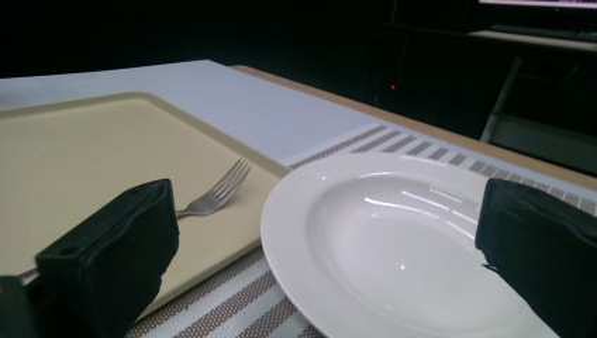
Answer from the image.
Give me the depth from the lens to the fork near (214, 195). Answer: 26.6cm
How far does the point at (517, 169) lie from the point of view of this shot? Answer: 36.8cm
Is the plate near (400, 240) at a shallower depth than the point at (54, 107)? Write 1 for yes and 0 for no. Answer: 1
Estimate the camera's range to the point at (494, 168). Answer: 36.3cm
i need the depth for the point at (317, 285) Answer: 16.5cm
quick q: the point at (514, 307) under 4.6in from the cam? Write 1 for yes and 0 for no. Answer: 0
